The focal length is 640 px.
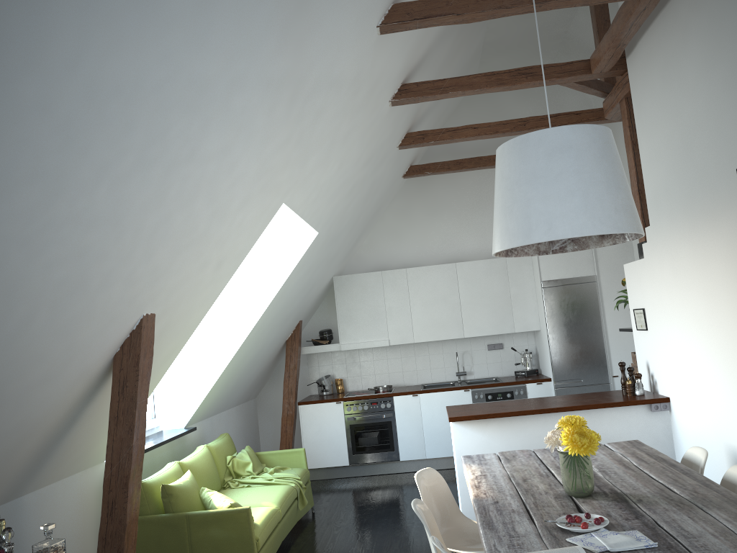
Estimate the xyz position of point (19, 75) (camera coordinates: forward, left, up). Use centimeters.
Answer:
(173, 95, 55)

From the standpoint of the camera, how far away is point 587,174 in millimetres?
2764

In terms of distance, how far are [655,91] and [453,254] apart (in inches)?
155

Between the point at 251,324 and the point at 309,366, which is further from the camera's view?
the point at 309,366

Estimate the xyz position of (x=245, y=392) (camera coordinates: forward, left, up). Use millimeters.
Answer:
(7358, 1423, -1340)

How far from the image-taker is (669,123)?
429 centimetres

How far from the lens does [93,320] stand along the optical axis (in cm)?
297

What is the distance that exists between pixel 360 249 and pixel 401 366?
62.4 inches

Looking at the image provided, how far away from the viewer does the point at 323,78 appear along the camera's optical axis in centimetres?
366

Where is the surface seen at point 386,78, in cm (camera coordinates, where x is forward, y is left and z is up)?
(476, -13, 147)

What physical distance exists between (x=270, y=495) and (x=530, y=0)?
3.99 m

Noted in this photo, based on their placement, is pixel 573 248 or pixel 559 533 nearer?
pixel 559 533

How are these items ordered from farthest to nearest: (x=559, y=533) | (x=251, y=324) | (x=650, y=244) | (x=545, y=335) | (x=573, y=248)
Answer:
(x=545, y=335)
(x=251, y=324)
(x=650, y=244)
(x=573, y=248)
(x=559, y=533)

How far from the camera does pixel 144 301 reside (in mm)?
3346

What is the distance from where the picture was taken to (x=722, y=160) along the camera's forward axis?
143 inches

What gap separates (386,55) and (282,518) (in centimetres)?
351

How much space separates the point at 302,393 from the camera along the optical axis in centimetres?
820

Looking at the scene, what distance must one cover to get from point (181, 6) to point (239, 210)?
1690 millimetres

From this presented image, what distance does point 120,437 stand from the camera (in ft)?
11.1

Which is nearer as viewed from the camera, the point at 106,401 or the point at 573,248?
the point at 573,248

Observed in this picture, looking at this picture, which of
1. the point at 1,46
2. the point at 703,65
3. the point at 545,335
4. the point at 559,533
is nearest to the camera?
the point at 1,46

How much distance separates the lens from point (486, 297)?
7620 mm

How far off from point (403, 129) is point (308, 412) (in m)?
3.39
